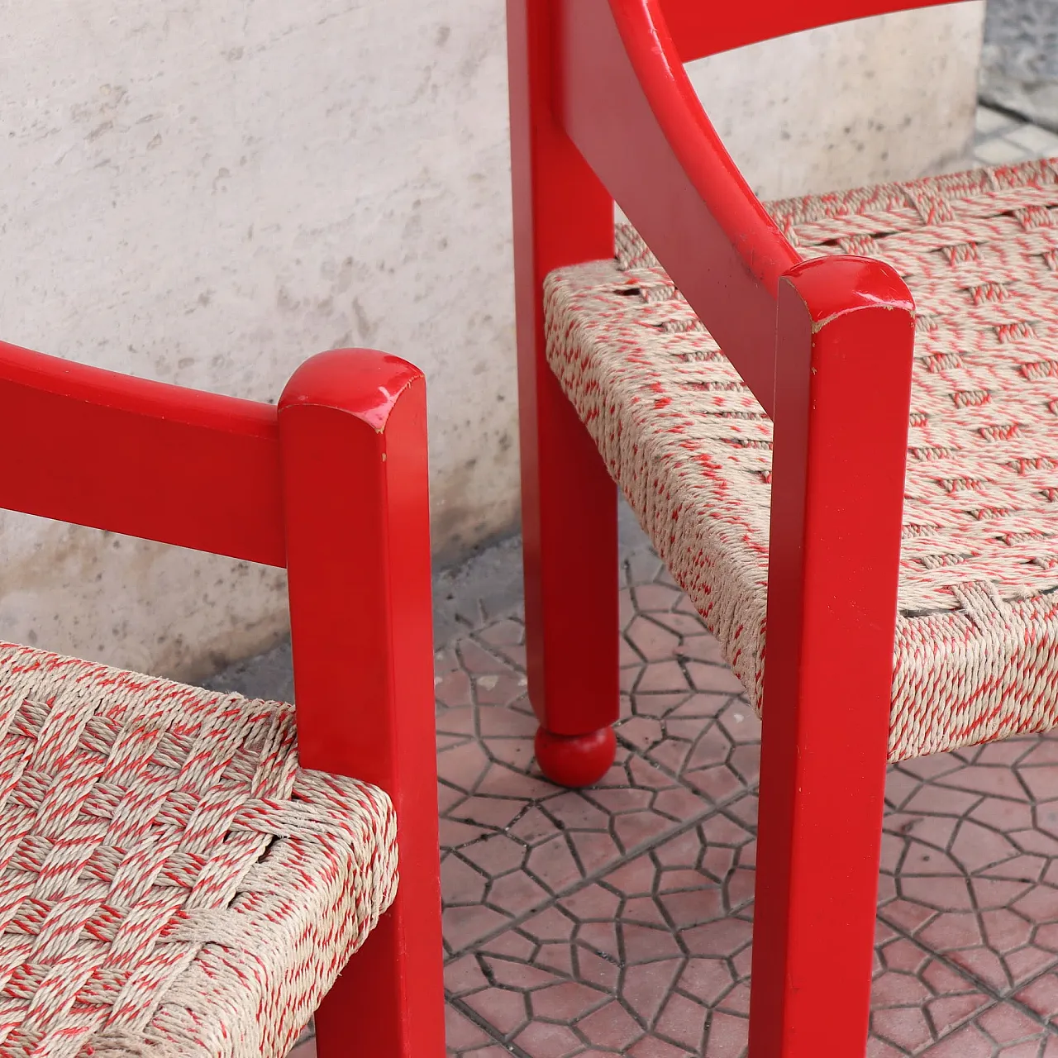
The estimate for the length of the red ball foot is 0.05 metres.
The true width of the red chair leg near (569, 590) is 0.06 metres.
